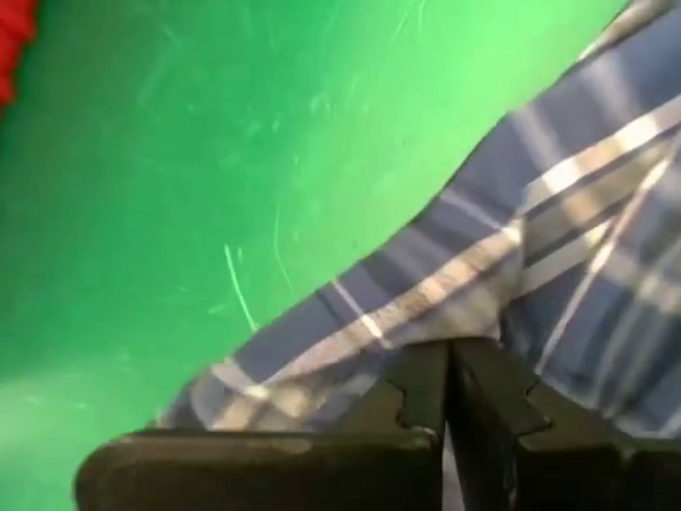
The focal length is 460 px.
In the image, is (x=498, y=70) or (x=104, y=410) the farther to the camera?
(x=104, y=410)

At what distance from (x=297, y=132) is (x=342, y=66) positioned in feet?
0.098

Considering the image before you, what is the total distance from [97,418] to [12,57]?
0.163 metres

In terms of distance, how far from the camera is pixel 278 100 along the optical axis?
0.181m

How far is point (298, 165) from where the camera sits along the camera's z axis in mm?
175

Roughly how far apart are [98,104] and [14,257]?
7.9 cm

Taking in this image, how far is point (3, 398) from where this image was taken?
0.215 m

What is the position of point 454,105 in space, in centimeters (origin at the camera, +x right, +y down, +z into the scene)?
(3.9, -5.1, 15.4)

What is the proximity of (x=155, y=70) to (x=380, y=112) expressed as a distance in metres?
0.106

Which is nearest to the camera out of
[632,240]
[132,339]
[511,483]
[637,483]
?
[637,483]

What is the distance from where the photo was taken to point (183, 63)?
0.658 ft

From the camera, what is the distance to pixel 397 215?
15.7 cm

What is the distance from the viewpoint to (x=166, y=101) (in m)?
0.202

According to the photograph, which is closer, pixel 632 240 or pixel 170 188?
pixel 632 240

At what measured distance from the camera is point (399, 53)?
16.5cm

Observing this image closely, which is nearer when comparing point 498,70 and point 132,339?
point 498,70

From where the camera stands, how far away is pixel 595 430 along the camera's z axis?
5.4 centimetres

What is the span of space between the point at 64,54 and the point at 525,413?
252 millimetres

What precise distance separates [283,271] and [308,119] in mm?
58

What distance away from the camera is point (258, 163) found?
181mm

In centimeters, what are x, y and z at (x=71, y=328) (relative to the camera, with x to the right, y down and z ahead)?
(-11.4, 3.1, 20.6)

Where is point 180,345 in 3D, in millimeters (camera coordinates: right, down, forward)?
(-61, 35, 184)

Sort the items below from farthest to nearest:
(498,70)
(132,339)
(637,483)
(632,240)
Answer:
(132,339), (498,70), (632,240), (637,483)
